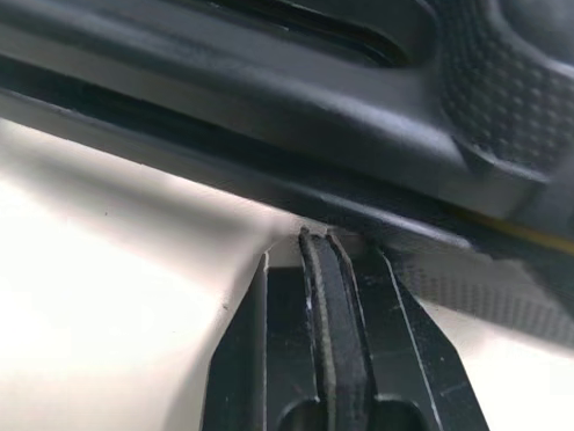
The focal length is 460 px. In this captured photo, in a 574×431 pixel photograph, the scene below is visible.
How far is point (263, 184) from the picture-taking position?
7.1 centimetres

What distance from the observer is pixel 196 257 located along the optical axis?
9.8cm

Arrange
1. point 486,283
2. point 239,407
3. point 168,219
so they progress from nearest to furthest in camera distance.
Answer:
point 239,407
point 486,283
point 168,219

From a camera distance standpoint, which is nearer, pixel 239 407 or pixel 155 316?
pixel 239 407

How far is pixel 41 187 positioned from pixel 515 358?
0.109 metres

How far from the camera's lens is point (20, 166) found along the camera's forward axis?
0.102 m

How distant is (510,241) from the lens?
2.59 inches

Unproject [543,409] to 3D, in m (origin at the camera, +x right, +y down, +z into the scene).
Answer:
(0.051, 0.038, 0.090)

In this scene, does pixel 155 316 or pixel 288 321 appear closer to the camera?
pixel 288 321

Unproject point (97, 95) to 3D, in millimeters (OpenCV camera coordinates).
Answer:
(-30, -19, 70)

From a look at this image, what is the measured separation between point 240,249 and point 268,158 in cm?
3.6

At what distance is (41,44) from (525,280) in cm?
7.9

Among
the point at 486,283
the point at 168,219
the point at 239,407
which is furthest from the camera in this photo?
the point at 168,219

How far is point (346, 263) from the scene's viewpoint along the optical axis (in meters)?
0.074

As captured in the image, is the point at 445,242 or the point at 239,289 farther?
the point at 239,289

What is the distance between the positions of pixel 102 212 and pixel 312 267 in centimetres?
5.2

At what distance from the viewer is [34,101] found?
0.071 m

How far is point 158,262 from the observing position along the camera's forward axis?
0.096 meters

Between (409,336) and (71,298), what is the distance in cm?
6.6

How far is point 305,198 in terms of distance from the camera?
0.070 metres

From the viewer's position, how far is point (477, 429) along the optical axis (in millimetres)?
55

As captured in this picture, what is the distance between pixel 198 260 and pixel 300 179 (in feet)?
0.126

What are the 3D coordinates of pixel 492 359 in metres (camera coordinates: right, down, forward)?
(0.042, 0.030, 0.094)
